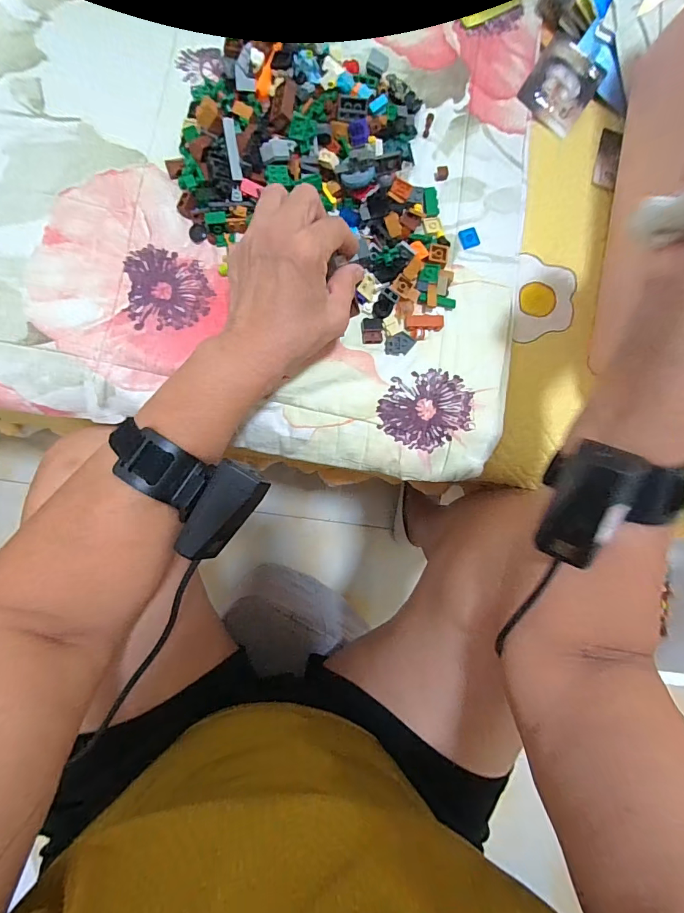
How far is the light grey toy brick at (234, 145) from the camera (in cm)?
33.1
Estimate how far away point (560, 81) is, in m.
0.373
